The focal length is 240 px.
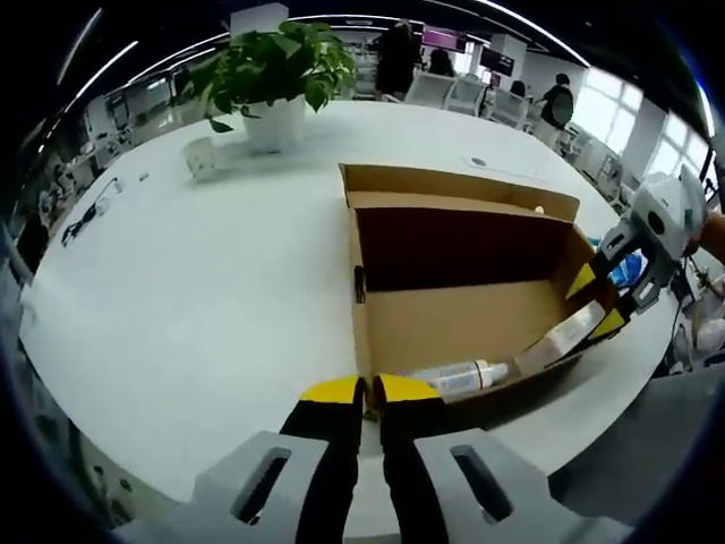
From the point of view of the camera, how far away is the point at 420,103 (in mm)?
1718

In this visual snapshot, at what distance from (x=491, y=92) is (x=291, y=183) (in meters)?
4.154

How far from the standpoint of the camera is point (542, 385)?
0.608 feet

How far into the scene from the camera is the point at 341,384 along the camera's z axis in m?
0.095

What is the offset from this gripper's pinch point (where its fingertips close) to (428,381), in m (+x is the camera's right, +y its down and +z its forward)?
(0.047, 0.036, 0.042)

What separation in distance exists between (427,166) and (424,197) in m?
0.161

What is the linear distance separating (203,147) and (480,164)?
2.027 feet

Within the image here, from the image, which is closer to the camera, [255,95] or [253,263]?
[253,263]

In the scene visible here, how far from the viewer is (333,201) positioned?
1.136 feet

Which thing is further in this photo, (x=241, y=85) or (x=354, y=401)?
(x=241, y=85)

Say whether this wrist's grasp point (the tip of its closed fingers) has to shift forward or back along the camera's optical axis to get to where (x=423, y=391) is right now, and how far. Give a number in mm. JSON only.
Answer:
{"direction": "back", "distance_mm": 38}

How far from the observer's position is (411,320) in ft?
0.750

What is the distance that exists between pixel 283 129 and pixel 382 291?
408mm

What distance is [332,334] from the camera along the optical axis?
21.7 cm

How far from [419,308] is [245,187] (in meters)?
0.353

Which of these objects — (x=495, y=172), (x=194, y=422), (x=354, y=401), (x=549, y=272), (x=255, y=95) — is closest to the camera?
(x=354, y=401)

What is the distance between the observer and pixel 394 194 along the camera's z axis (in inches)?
13.15

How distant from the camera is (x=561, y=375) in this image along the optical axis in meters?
0.190

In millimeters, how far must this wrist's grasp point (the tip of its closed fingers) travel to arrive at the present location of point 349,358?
86

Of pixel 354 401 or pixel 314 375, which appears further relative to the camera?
pixel 314 375

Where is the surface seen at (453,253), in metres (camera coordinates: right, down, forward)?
(0.086, -0.017, 0.238)

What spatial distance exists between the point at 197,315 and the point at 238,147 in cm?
47.5

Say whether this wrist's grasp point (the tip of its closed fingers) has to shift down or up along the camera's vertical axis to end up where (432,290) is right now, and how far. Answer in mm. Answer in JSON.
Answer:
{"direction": "up", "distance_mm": 27}

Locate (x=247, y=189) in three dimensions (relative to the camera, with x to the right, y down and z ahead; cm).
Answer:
(-21.4, -13.8, 36.0)

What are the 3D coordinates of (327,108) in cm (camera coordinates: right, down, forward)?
(-15.8, -59.6, 73.2)

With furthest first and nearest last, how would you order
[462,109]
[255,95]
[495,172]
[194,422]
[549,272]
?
[462,109], [495,172], [255,95], [549,272], [194,422]

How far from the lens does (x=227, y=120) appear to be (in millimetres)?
685
